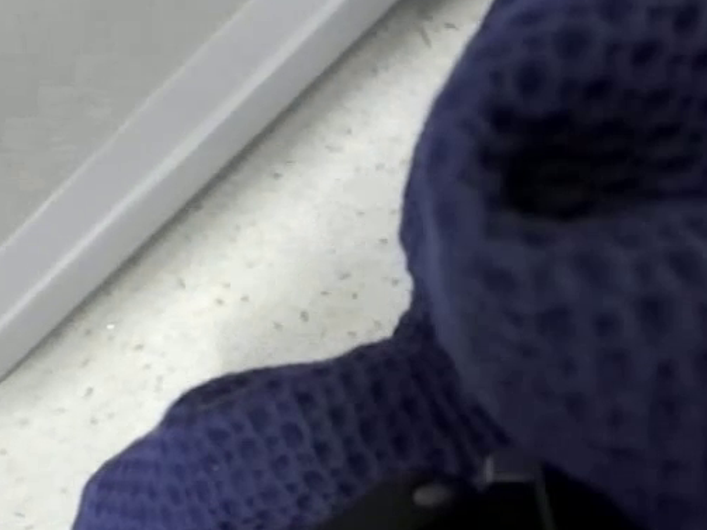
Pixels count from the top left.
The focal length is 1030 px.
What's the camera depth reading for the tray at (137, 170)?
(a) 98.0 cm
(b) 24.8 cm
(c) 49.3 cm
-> b
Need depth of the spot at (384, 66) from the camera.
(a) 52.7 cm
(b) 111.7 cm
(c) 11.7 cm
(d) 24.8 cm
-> d
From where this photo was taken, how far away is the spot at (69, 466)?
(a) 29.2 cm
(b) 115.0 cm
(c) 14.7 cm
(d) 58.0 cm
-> a
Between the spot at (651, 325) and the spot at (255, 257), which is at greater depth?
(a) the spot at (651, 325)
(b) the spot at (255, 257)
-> b
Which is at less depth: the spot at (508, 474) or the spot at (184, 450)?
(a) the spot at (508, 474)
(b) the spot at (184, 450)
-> a
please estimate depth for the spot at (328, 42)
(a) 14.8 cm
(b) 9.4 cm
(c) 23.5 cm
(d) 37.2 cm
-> c
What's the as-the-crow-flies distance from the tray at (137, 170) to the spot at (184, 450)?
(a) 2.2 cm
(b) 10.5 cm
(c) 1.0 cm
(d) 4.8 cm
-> b
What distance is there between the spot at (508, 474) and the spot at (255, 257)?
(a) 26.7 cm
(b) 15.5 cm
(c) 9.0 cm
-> b
